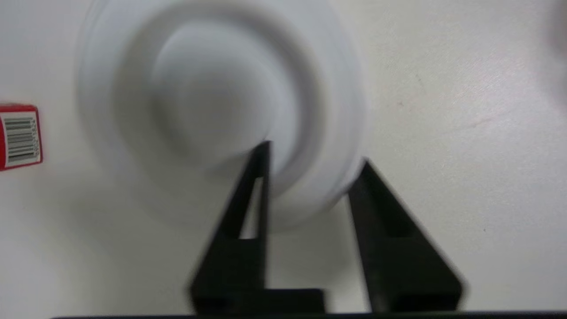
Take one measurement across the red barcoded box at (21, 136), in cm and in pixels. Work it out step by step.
True span: about 3.4 cm
Edge pixels: (21, 103), (21, 166)
Apparent span = 166 - 103 = 63 px
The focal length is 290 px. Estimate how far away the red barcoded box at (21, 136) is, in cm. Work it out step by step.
Depth = focal length * true span / apparent span = 290 * 3.4 / 63 = 15.7 cm
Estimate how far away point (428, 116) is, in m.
0.13
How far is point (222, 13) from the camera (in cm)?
15.9
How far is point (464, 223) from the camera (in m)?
0.14
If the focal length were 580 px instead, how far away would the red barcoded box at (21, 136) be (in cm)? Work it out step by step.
Depth = focal length * true span / apparent span = 580 * 3.4 / 63 = 31.3 cm
